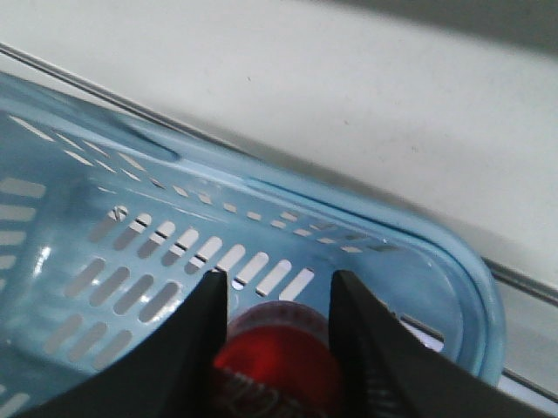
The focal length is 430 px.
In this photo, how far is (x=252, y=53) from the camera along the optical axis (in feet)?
1.066

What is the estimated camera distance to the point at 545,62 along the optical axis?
0.267 meters

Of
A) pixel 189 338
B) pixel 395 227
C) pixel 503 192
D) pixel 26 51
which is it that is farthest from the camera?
pixel 26 51

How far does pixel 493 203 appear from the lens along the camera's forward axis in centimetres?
24.7

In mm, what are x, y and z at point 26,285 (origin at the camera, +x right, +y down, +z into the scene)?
(-188, 67, 326)

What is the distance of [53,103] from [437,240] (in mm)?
150

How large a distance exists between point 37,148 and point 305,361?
10.63 inches

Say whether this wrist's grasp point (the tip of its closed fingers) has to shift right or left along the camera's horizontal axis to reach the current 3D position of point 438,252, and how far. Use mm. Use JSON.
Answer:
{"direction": "right", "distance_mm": 56}

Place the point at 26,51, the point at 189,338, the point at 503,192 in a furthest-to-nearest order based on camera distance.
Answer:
the point at 26,51
the point at 503,192
the point at 189,338

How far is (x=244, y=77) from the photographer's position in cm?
32.5

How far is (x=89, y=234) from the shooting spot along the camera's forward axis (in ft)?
1.061

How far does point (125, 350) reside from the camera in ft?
0.995

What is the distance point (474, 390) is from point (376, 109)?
24.5 centimetres

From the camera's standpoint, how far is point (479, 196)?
0.820 ft

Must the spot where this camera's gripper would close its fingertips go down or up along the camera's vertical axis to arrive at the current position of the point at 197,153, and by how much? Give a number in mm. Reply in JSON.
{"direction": "up", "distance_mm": 46}

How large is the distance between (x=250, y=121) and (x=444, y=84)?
0.428 feet

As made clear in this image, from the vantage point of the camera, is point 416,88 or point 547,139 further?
point 416,88

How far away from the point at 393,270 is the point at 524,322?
0.248 ft

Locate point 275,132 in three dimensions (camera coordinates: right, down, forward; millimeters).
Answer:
(-2, -44, 299)

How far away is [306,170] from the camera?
11.07 inches

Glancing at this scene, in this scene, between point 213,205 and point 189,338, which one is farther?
point 213,205

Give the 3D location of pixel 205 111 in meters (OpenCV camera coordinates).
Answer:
(-0.053, -0.063, 0.319)

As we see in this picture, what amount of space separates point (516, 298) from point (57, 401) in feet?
0.758

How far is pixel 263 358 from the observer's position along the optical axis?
0.076 m

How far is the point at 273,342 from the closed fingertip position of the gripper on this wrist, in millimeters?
30

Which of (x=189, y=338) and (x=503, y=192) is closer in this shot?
(x=189, y=338)

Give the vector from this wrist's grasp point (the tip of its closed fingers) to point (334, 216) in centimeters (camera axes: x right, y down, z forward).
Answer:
(2.0, -2.3, 3.6)
